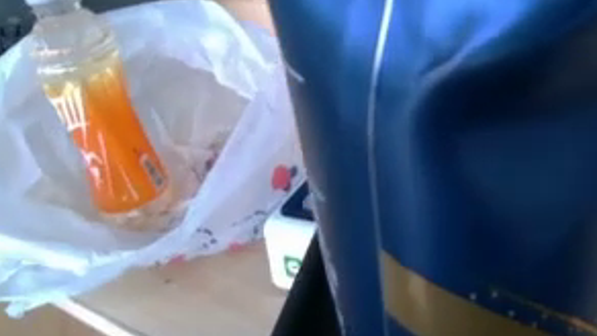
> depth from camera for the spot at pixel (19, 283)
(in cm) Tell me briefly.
Roughly 50.3 cm.
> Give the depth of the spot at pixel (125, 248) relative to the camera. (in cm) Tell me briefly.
Depth: 57.4 cm.
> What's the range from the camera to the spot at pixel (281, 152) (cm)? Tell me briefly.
Approximately 56.2 cm.
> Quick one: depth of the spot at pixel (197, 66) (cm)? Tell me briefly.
About 69.0 cm.
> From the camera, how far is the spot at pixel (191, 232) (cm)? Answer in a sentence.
Its depth is about 50.8 cm.
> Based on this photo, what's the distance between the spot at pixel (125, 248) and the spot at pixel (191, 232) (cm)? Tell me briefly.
Somewhere around 9.3 cm.
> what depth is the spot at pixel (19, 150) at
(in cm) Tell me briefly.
About 62.6 cm.
